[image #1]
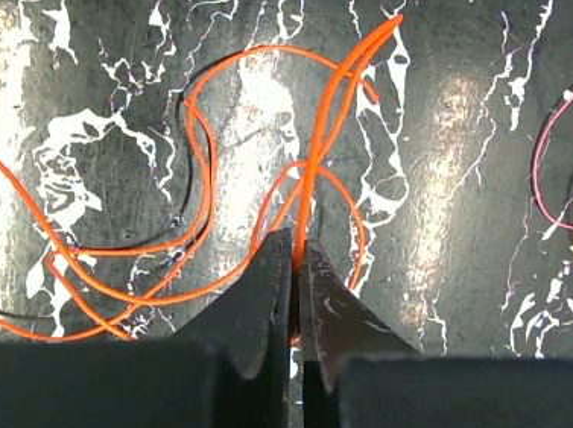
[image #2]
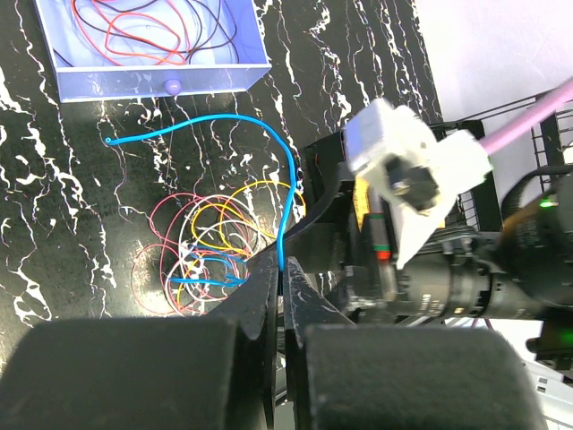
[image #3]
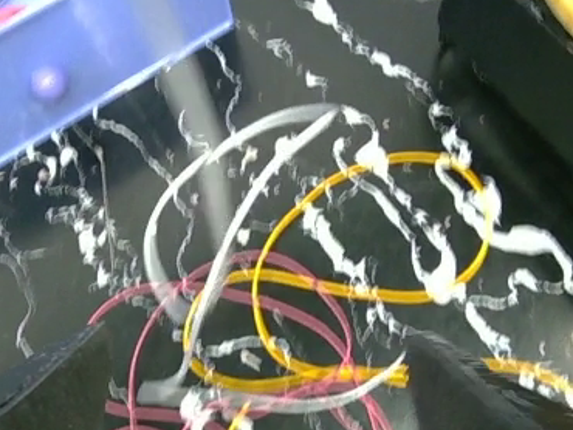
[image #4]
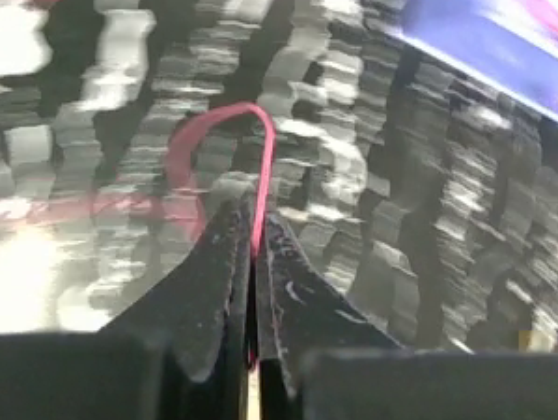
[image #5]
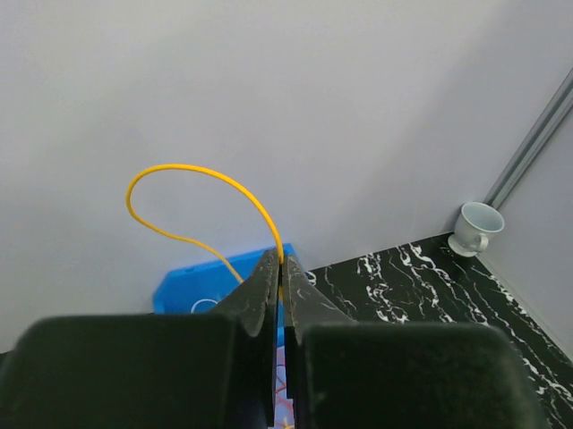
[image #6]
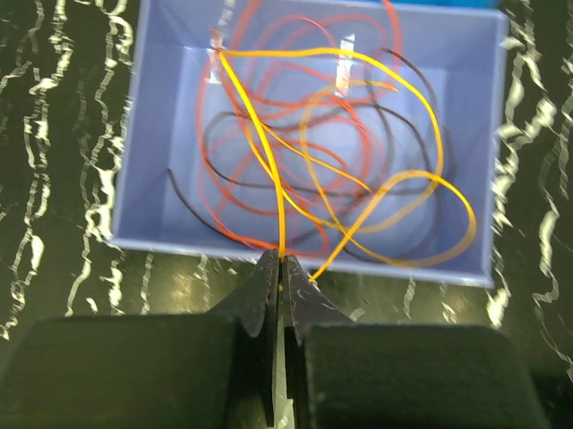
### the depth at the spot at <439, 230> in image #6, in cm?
Maybe 26.4 centimetres.

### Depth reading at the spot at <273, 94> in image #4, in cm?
38.9 centimetres, roughly.

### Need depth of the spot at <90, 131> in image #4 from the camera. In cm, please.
It's roughly 34.0 centimetres from the lens.

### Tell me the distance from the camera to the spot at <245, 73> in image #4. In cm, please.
The spot at <245, 73> in image #4 sits about 37.9 centimetres away.

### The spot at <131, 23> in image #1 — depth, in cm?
Estimated at 23.3 centimetres.

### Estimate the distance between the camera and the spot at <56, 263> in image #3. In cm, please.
Looks like 31.6 centimetres.

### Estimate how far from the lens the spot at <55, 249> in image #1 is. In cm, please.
Approximately 25.2 centimetres.

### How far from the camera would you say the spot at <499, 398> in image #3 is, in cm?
Estimated at 9.7 centimetres.

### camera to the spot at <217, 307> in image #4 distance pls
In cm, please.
Estimated at 9.2 centimetres.

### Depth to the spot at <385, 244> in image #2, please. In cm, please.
Roughly 18.9 centimetres.

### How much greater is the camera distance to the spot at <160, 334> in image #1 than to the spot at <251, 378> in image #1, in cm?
21.3 centimetres farther.

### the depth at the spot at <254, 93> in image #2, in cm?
Its depth is about 48.9 centimetres.

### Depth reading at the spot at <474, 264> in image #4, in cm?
Around 47.2 centimetres.

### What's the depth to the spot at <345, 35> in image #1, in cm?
I'd estimate 25.6 centimetres.

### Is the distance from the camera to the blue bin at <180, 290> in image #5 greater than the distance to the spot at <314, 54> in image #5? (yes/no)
yes

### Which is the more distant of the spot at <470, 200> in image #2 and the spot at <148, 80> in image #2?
The spot at <470, 200> in image #2 is farther.

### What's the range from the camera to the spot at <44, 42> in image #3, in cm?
About 30.8 centimetres from the camera.

